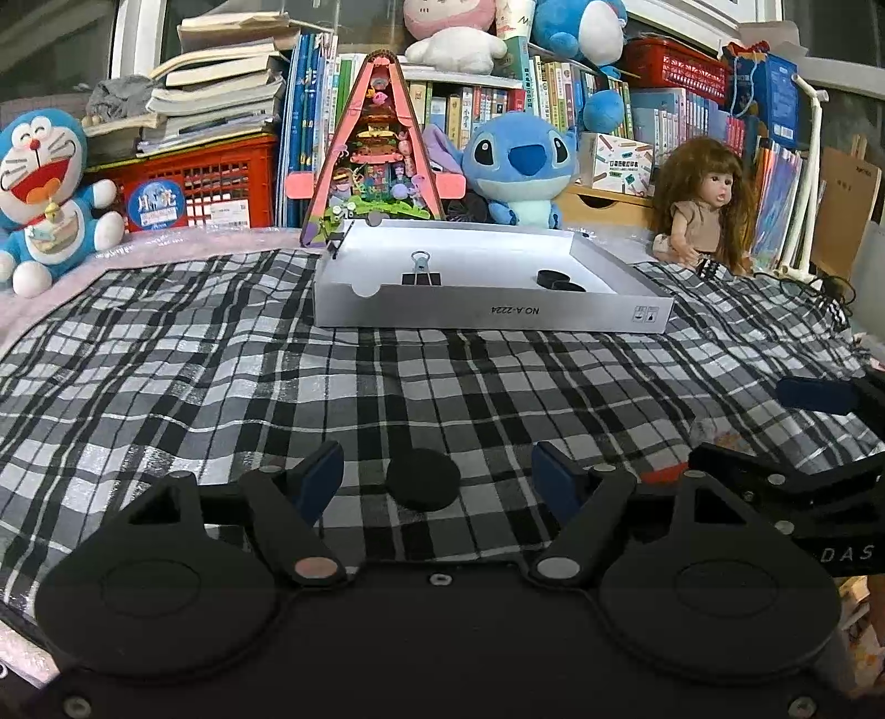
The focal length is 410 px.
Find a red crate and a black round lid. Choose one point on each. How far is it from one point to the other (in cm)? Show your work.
Red crate: at (662, 63), depth ≈ 52.6 cm
Black round lid: at (422, 478), depth ≈ 17.5 cm
Gap across the image ≈ 69.6 cm
Depth gap = 52.6 - 17.5 = 35.1 cm
Total distance = sqrt(gap across the image^2 + depth gap^2) = sqrt(69.6^2 + 35.1^2) = 77.9 cm
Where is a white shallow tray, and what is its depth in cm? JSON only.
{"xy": [487, 265], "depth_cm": 42.8}
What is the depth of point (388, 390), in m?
0.229
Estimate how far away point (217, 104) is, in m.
0.416
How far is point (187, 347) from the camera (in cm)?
24.9
